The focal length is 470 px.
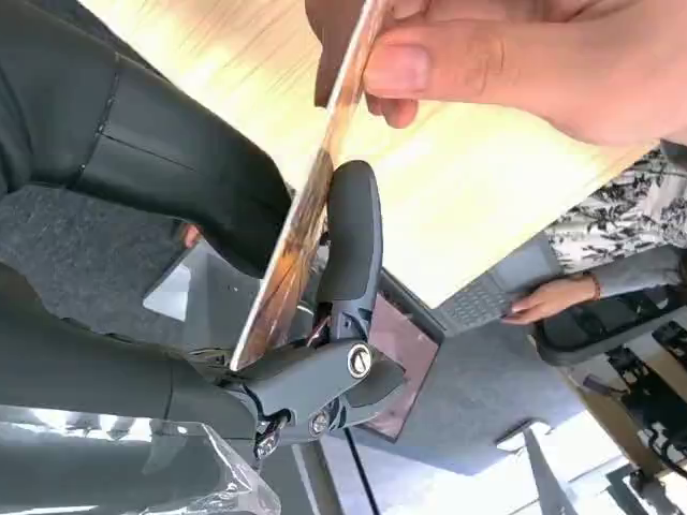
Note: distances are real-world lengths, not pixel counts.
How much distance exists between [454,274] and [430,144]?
175 millimetres

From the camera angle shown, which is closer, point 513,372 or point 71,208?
point 71,208

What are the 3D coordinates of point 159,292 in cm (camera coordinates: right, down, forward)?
(-50.8, 9.6, 124.3)

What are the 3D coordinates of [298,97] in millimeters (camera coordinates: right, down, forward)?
(-31, -108, 312)

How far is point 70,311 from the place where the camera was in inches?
47.00

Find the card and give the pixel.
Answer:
(304, 230)

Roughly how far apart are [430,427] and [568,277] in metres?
1.97

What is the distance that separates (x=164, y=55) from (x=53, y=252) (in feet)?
3.27

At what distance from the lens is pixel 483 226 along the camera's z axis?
470 mm

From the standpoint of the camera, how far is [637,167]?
607 millimetres

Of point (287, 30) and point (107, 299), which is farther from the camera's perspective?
point (107, 299)

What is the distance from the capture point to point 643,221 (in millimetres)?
665

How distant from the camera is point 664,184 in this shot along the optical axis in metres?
0.61

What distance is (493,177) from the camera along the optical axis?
0.43 meters

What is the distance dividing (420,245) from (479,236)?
6.7cm

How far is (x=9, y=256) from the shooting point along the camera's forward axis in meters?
1.02

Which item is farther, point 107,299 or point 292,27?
point 107,299

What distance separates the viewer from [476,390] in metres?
2.47
